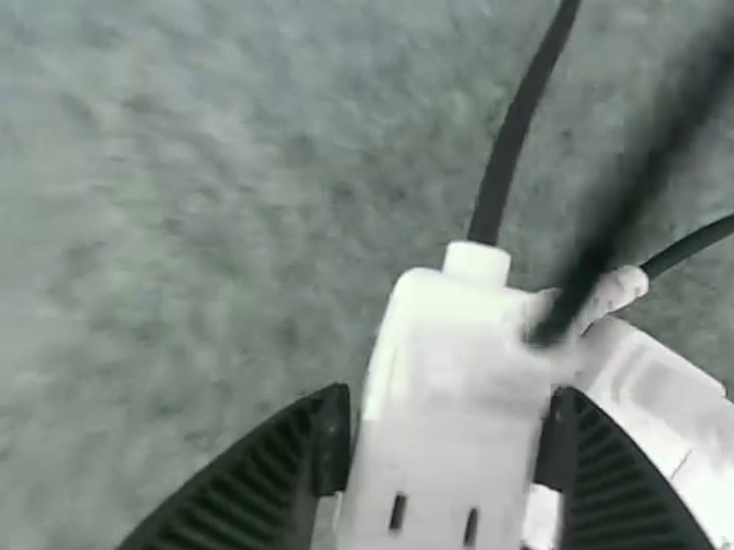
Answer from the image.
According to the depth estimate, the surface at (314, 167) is 6.1 inches from the camera.
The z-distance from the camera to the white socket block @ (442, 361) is 4.7 inches.
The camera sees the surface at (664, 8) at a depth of 6.2 inches.
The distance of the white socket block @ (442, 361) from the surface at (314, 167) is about 2.3 inches.
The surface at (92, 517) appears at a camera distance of 6.3 inches.
